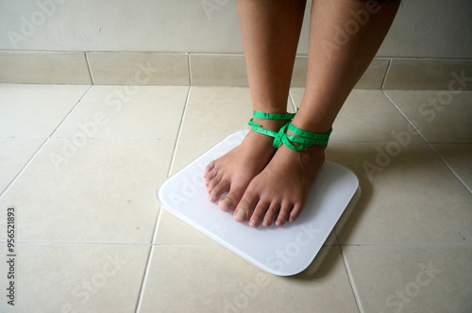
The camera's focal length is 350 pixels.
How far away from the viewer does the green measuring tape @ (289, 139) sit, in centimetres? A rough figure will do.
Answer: That's 64 centimetres.
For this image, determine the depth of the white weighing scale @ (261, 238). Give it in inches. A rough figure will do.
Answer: 22 inches.
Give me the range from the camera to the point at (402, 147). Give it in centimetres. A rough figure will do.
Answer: The camera is 81 centimetres from the point at (402, 147).
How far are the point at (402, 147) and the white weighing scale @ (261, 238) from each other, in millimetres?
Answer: The distance is about 441 millimetres.
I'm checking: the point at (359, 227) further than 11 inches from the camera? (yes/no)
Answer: Yes
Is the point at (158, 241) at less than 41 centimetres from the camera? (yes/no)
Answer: No
